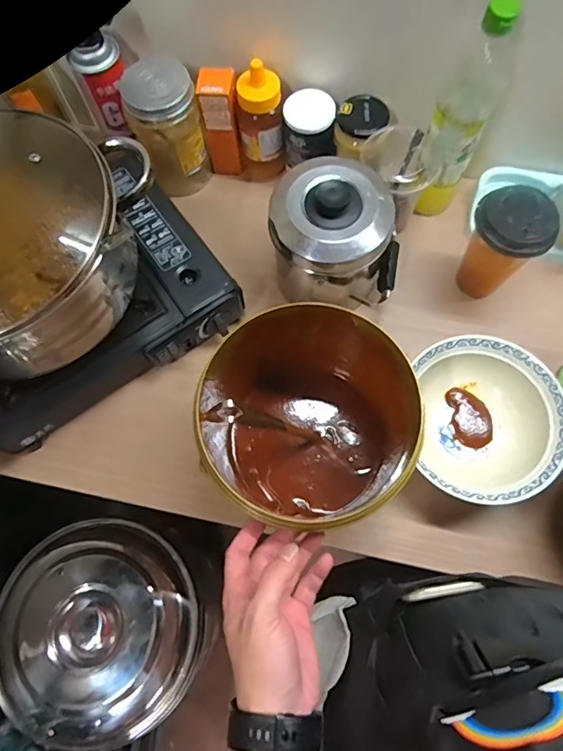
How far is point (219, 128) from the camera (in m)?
0.65
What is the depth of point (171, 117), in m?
0.63
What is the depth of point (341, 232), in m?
0.52
